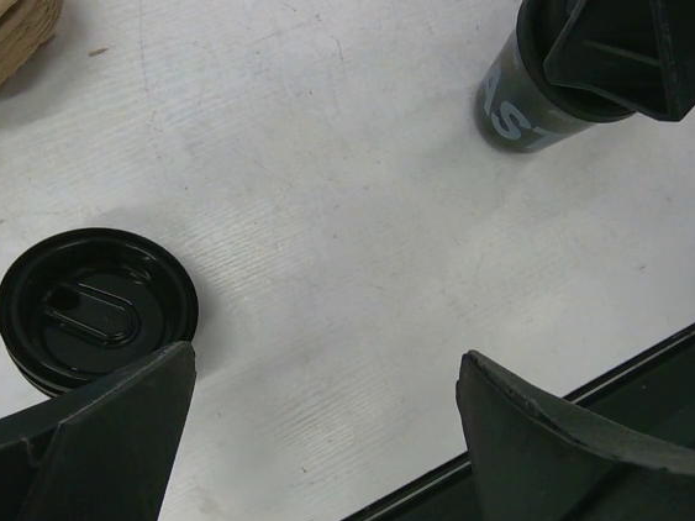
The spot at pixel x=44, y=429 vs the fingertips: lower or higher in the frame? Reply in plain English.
The spot at pixel x=44, y=429 is lower in the frame.
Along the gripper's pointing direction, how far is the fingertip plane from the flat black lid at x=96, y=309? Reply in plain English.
The axial distance from the jaws to the flat black lid at x=96, y=309 is 7.2 centimetres.
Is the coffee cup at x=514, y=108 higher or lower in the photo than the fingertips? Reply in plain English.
In the photo, the coffee cup at x=514, y=108 appears higher than the fingertips.
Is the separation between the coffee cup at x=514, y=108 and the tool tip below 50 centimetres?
Yes.
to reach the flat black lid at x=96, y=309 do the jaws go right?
No.
